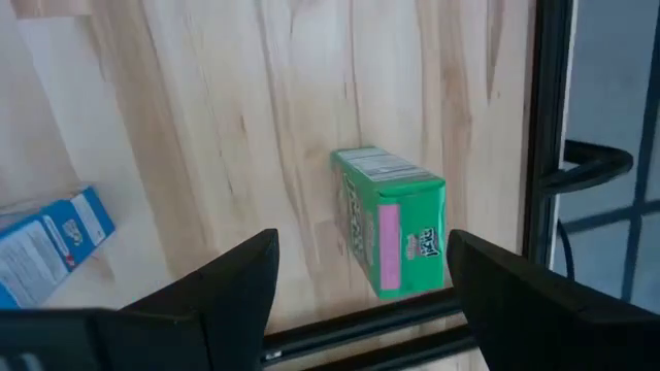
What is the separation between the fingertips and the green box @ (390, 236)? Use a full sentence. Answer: The gap between the jaw tips and the green box is about 8.0 centimetres.
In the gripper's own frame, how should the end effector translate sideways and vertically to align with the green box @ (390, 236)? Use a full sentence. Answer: The alignment correction needed for the green box @ (390, 236) in the gripper's own frame is 2.1 centimetres right and 3.5 centimetres down.
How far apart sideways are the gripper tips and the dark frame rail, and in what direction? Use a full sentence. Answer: The sideways correction needed to align the end effector with the dark frame rail is 20.3 centimetres right.
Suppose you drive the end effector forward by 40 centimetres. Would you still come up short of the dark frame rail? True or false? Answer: False
